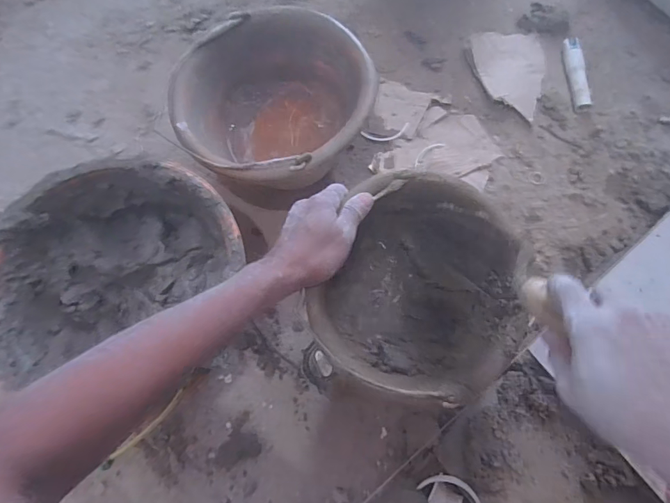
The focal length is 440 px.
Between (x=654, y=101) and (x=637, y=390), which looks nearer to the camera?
(x=637, y=390)

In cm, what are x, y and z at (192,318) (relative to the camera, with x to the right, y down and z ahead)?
(-10.9, 5.1, 34.9)

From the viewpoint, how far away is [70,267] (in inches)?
20.79

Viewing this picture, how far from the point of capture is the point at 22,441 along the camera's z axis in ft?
0.883

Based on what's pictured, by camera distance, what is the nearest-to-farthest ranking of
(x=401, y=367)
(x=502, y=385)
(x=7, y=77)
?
(x=401, y=367), (x=502, y=385), (x=7, y=77)

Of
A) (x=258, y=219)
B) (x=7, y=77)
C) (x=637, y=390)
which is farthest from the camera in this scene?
(x=7, y=77)

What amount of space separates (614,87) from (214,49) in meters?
0.659

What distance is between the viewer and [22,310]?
518 millimetres

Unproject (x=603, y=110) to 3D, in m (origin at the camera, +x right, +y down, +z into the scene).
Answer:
(0.447, -0.235, 0.685)

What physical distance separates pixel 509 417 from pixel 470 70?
552 millimetres

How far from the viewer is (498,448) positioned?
1.798 ft

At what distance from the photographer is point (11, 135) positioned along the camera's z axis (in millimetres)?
740

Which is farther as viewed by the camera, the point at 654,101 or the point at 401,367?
the point at 654,101

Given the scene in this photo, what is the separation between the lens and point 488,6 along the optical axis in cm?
75.6

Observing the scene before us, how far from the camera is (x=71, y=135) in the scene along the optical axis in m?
0.752

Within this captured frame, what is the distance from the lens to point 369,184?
1.553ft

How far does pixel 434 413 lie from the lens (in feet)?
1.965

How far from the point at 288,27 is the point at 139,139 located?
311mm

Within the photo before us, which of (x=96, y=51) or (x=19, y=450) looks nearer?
(x=19, y=450)

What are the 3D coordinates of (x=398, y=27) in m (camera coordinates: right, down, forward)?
(0.116, -0.408, 0.764)

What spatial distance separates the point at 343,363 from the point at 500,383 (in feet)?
0.829

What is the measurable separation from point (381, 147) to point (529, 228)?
0.268m

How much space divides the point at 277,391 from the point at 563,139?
59.7cm
